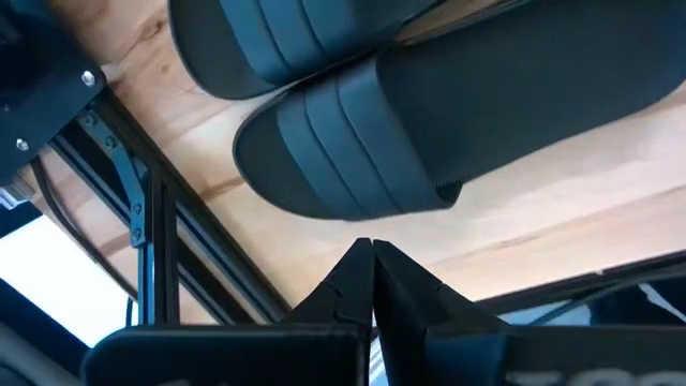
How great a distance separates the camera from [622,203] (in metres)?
0.244

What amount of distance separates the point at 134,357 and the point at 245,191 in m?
0.272

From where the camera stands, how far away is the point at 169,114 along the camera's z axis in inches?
10.54

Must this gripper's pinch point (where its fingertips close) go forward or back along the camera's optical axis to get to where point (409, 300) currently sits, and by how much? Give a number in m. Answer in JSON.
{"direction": "back", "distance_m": 0.042}

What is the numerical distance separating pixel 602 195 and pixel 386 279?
239 millimetres

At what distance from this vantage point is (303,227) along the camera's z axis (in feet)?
1.035

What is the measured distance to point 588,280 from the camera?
10.89 inches

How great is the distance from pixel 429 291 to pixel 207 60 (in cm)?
21.7

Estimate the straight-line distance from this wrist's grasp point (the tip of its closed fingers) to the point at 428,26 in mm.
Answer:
153

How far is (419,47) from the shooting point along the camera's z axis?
0.197 metres

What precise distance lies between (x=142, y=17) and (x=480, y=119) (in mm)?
234

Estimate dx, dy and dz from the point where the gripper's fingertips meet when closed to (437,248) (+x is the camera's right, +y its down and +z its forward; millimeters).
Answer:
(70, 26, 193)

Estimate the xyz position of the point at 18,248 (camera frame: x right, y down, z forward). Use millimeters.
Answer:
(-378, 60, 398)

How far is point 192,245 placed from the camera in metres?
0.329

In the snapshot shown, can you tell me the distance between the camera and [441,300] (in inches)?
2.61

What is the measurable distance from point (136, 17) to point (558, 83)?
10.68 inches

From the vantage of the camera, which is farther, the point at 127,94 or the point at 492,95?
the point at 127,94

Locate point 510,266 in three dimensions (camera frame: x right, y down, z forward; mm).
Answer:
(140, 60, 294)

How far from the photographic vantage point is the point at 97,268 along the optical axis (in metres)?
0.387

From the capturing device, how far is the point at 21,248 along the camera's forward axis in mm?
397

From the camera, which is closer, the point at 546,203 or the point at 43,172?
the point at 546,203

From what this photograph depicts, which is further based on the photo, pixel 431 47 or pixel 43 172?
pixel 43 172

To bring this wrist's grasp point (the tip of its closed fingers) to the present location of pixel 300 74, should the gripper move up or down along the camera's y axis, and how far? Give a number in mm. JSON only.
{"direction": "up", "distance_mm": 90}

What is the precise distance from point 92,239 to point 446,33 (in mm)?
392

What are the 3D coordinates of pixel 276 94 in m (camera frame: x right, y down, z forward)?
(-0.048, -0.070, 0.240)

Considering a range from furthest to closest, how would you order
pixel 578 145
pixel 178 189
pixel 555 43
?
pixel 178 189
pixel 578 145
pixel 555 43

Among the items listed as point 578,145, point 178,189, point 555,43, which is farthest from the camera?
point 178,189
